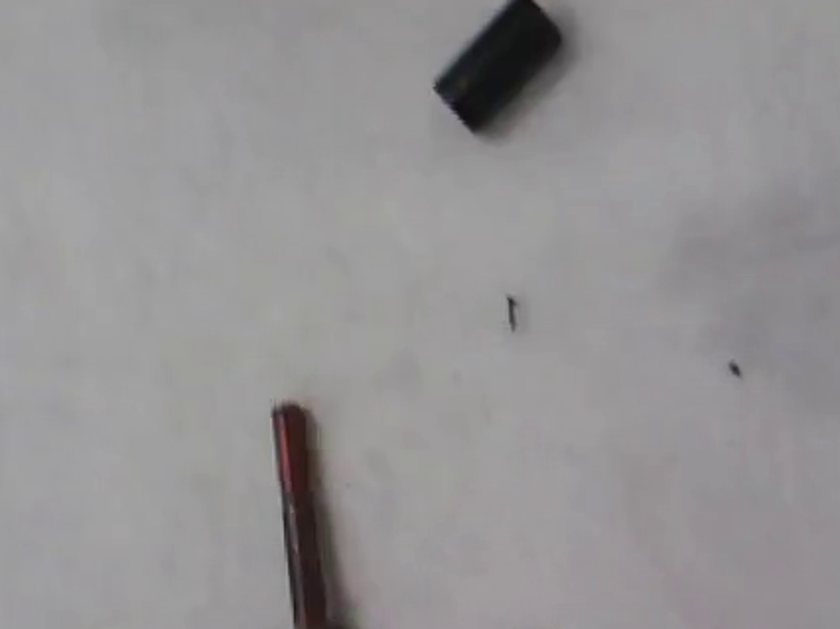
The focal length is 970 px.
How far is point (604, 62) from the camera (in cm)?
24.1
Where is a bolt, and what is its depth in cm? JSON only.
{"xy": [300, 519], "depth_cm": 26.0}
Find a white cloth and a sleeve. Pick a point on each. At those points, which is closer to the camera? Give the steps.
White cloth: at (4, 273), depth ~ 31.8 cm
Sleeve: at (495, 60), depth ~ 24.5 cm
Compare the depths: 24.5 < 31.8
Answer: sleeve
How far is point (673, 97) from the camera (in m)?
0.233
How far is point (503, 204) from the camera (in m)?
0.248
